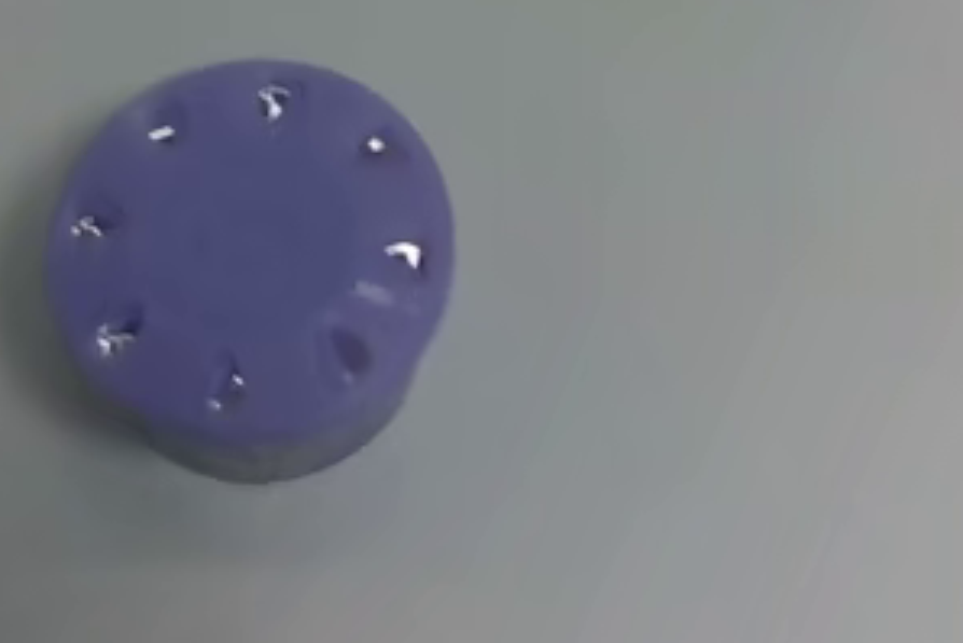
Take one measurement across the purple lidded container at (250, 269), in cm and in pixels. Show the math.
Actual size ≈ 7.5 cm
Edge pixels: (66, 176), (427, 348)
Size in pixels = sqrt((427 - 66)^2 + (348 - 176)^2) = 400 px
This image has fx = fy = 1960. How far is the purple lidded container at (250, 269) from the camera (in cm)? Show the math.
Depth = focal length * actual size / size in pixels = 1960 * 7.5 / 400 = 36.8 cm
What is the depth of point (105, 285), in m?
0.360
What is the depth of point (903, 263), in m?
0.431
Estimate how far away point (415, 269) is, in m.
0.364
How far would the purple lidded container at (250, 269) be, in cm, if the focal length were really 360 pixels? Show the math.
Depth = focal length * actual size / size in pixels = 360 * 7.5 / 400 = 6.8 cm
